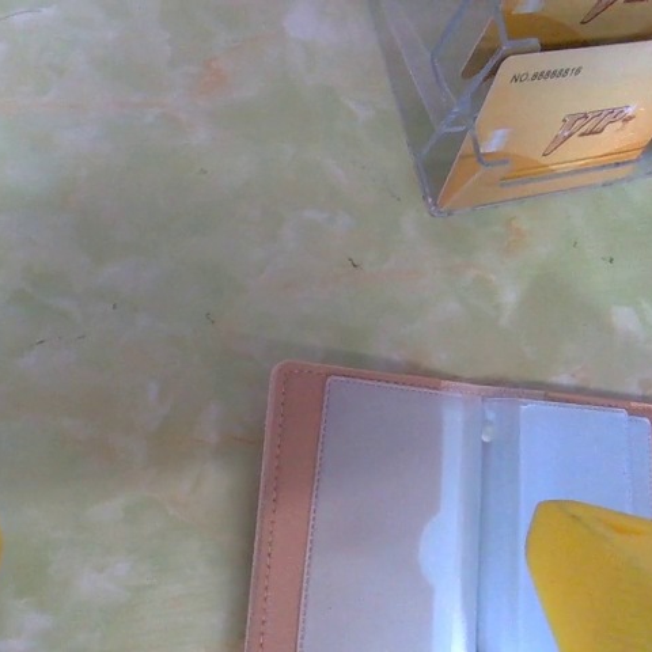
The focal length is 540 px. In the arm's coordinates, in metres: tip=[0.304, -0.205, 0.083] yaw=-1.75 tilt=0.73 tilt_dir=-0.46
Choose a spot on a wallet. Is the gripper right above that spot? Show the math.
Wallet: pixel (405, 482)
Going straight down, the gripper lands at: (207, 463)
Offset right in the image ~ 0.060 m
Offset up in the image ~ -0.005 m
Image right, in the arm's axes = (cos(yaw), sin(yaw)) = (cos(-1.75), sin(-1.75)) = (-0.178, -0.984)
Image up, in the arm's axes = (-sin(yaw), cos(yaw)) = (0.984, -0.178)
Move = offset right * image right + offset up * image up = 0.060 * (-0.178, -0.984) + (-0.005) * (0.984, -0.178) = (-0.016, -0.058) m
New position = tip + move = (0.304, -0.205) + (-0.016, -0.058) = (0.288, -0.263) m
Length of the move = sqrt((-0.016)**2 + (-0.058)**2) = 0.060 m
Lined up (within 0.02 m)? 0.060 >= 0.02, so no
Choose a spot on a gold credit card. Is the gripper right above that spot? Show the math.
Gold credit card: pixel (583, 109)
Going straight down, the gripper lands at: (207, 463)
Offset right in the image ~ 0.114 m
Offset up in the image ~ 0.113 m
Image right, in the arm's axes = (cos(yaw), sin(yaw)) = (cos(-1.75), sin(-1.75)) = (-0.178, -0.984)
Image up, in the arm's axes = (-sin(yaw), cos(yaw)) = (0.984, -0.178)
Move = offset right * image right + offset up * image up = 0.114 * (-0.178, -0.984) + 0.113 * (0.984, -0.178) = (0.091, -0.132) m
New position = tip + move = (0.304, -0.205) + (0.091, -0.132) = (0.395, -0.337) m
Length of the move = sqrt(0.091**2 + (-0.132)**2) = 0.160 m
Lined up (within 0.02 m)? 0.160 >= 0.02, so no
